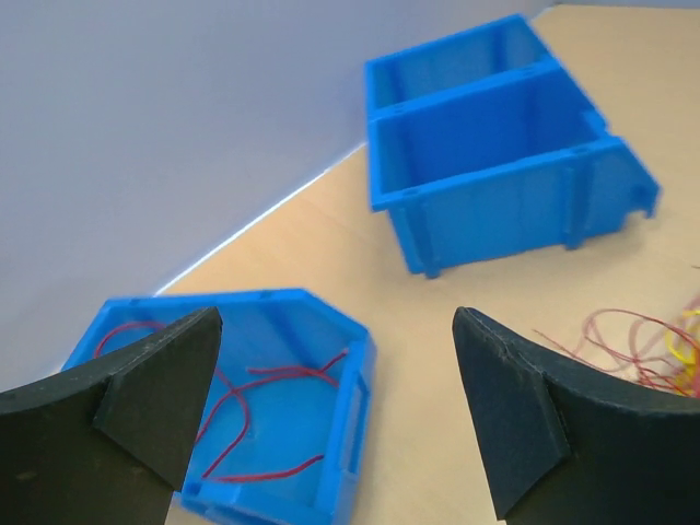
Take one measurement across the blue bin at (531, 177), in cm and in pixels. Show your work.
Actual span ~ 18.4 cm
Edges: (478, 80), (531, 249)
Span in pixels = sqrt((531 - 478)**2 + (249 - 80)**2) = 177 px
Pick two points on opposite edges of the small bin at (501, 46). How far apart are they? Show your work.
Actual span ~ 22.8 cm
Edges: (367, 90), (536, 35)
Span in pixels = sqrt((536 - 367)**2 + (90 - 35)**2) = 178 px
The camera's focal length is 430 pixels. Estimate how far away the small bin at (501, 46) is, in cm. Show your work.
Distance = focal length * actual span / span in pixels = 430 * 22.8 / 178 = 55.1 cm
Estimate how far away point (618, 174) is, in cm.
34.6
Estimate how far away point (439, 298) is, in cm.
41.8
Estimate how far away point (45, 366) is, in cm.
52.7
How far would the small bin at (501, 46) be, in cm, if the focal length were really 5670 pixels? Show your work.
Distance = focal length * actual span / span in pixels = 5670 * 22.8 / 178 = 726.3 cm
